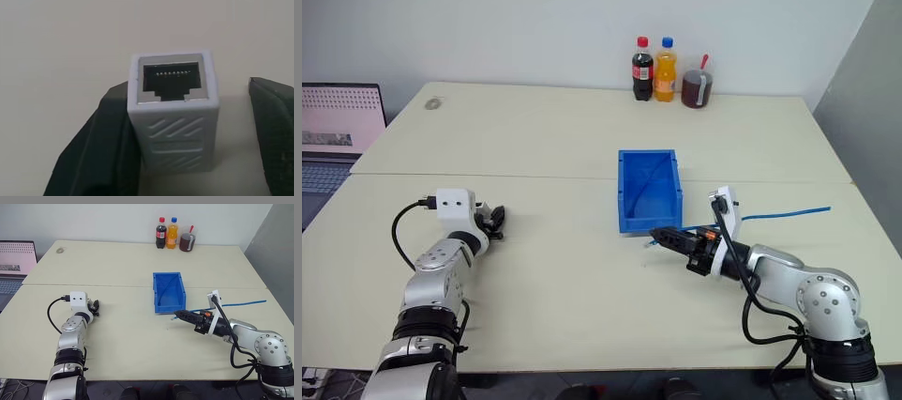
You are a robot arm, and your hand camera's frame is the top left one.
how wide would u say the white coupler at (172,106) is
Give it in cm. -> 2.1 centimeters
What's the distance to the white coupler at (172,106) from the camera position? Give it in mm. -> 72 millimeters
